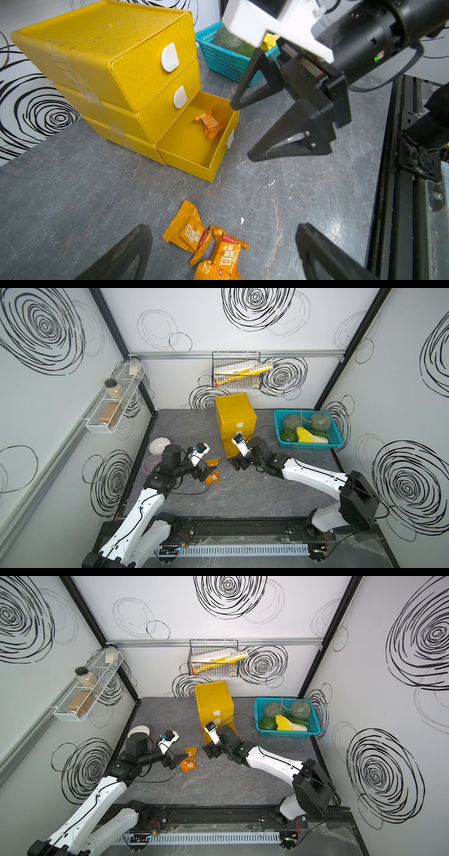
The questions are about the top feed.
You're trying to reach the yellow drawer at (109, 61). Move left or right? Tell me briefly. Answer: Looks like left.
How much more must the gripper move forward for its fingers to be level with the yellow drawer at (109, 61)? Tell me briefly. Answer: 5.4 inches.
